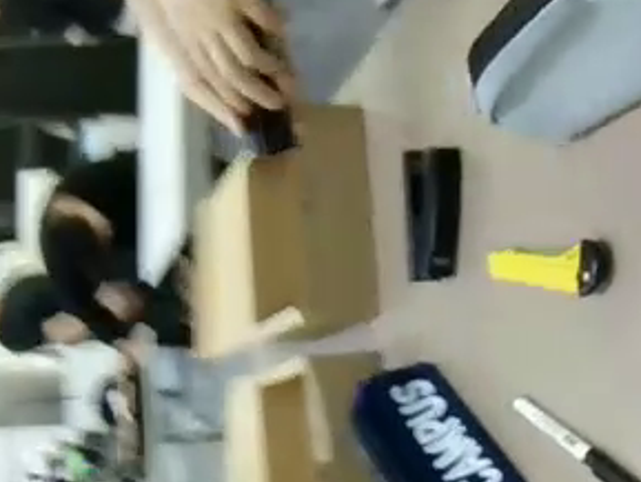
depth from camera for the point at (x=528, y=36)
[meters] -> 0.438 meters
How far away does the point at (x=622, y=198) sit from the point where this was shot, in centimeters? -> 49.6 centimeters
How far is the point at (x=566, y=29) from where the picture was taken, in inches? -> 16.7 inches
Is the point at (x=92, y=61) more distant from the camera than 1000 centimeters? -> no
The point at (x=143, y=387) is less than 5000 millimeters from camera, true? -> yes
